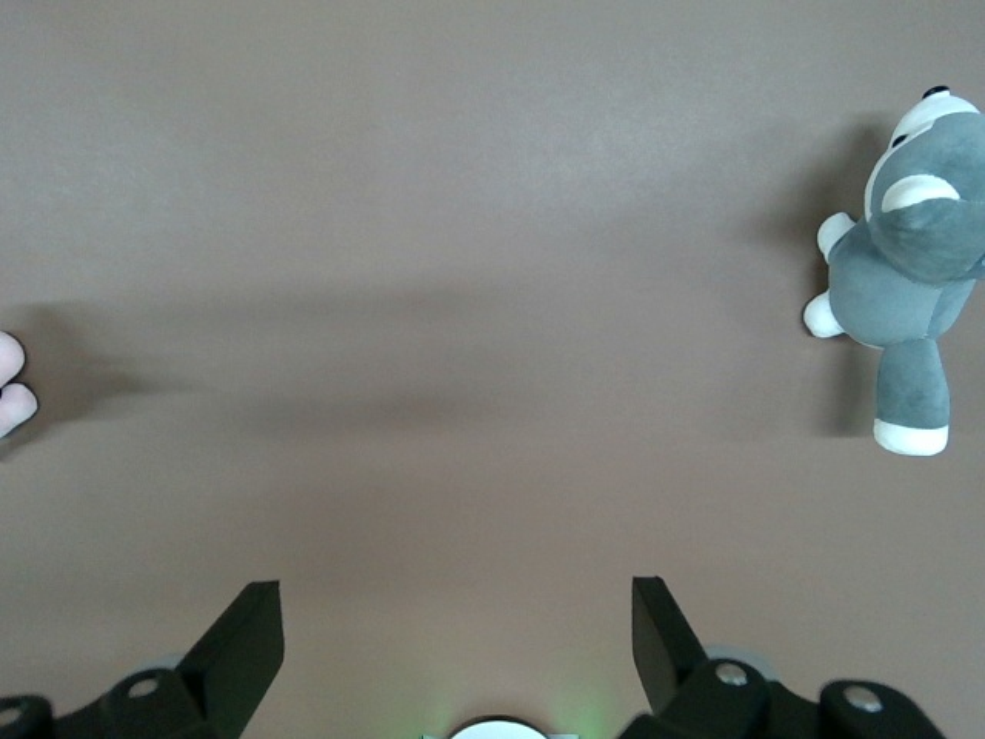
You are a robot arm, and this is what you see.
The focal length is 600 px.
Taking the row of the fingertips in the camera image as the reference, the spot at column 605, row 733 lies below it.
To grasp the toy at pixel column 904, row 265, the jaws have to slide right.
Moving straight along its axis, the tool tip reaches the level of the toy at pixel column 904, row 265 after 28 centimeters.
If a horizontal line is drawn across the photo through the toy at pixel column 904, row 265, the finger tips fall below it.
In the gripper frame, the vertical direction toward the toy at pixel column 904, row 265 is up.
